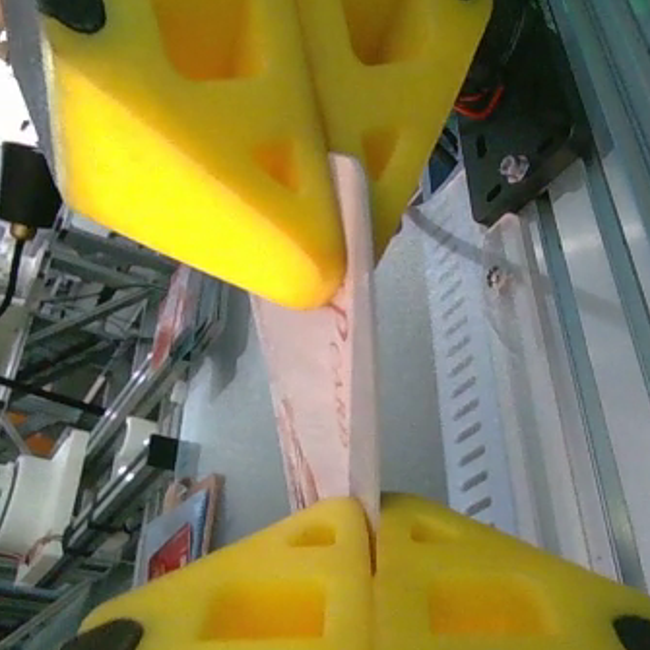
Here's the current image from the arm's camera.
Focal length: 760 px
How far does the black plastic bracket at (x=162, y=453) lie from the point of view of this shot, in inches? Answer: 26.6
